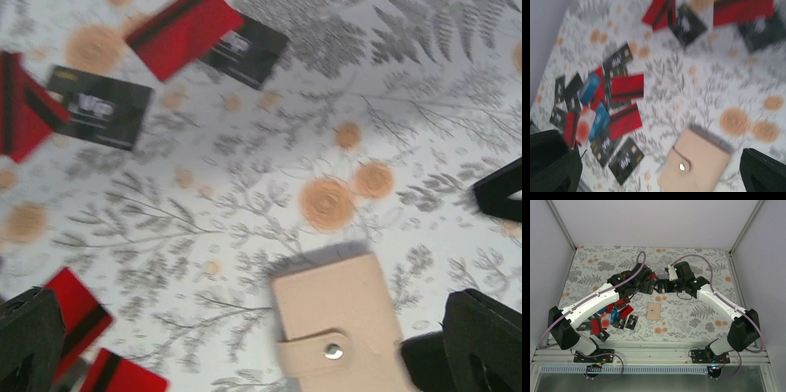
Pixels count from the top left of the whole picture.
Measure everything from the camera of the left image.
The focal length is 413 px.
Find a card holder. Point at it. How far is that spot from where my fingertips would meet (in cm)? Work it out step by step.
Where the fingertips would meet: at (254, 311), depth ≈ 9.5 cm
Card holder: at (336, 322), depth ≈ 26.9 cm
Forward = object depth - fingertip depth = 26.9 - 9.5 = 17.4 cm
Right of the fingertips ≈ 5.7 cm
Down from the fingertips ≈ 7.0 cm
Straight-line distance = sqrt(forward^2 + right^2 + down^2) = sqrt(17.4^2 + 5.7^2 + 7.0^2) = 19.6 cm
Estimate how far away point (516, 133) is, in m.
0.318
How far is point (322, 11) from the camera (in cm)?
34.1
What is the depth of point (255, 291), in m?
0.288
